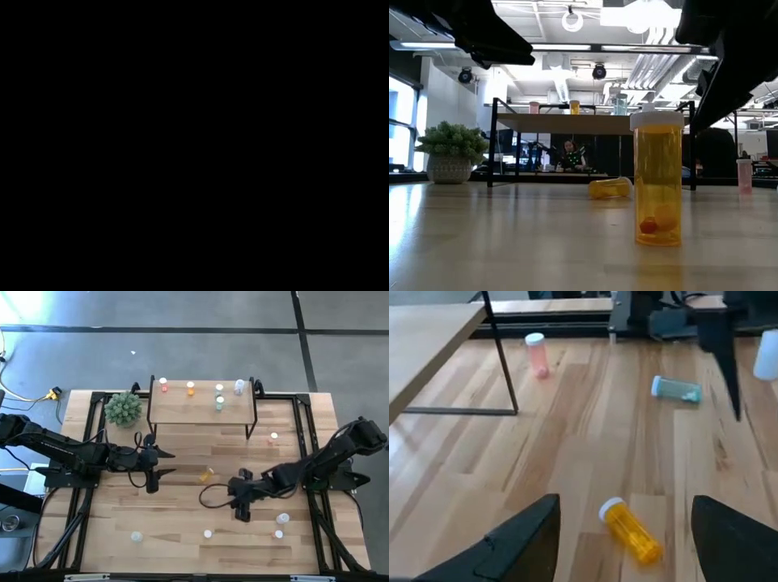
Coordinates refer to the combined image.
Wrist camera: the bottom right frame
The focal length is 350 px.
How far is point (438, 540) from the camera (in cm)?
32.5
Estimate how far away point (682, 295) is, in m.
0.561
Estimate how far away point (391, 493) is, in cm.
37.4
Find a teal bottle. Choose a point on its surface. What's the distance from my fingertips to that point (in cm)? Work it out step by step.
Where the fingertips would meet: at (633, 512), depth: about 11.0 cm
Teal bottle: at (676, 389), depth: about 44.9 cm
Ahead = object depth - fingertip depth = 44.9 - 11.0 = 33.9 cm
Right of the fingertips: about 8.7 cm
Down from the fingertips: about -10.0 cm
Distance = sqrt(ahead^2 + right^2 + down^2) = sqrt(33.9^2 + 8.7^2 + (-10.0)^2) = 36.4 cm
